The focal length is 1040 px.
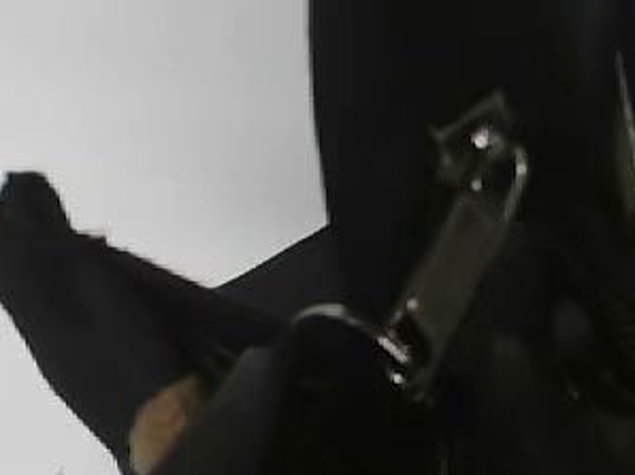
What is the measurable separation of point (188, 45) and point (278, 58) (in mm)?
29

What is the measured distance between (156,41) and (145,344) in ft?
0.73

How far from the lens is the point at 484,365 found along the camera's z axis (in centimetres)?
11.1

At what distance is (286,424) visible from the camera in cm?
10.6

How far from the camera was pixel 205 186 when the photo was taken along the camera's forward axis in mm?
324

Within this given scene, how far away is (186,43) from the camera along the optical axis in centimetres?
33.9

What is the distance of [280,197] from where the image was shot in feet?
1.06

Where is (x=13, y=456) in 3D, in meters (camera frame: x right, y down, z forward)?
(-0.084, 0.061, 0.302)

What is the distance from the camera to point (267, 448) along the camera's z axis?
97mm

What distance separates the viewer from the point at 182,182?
325 millimetres

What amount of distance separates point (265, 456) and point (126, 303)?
44 mm

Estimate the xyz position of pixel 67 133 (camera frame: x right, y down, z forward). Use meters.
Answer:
(-0.077, -0.032, 0.331)

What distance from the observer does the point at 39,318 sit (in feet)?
0.45

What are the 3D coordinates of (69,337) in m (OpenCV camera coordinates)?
(-0.031, 0.013, 0.136)

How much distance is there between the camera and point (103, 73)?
1.105 ft

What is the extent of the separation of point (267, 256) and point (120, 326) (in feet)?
0.60

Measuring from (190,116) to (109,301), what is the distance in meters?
0.20

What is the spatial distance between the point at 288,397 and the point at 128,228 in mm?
220
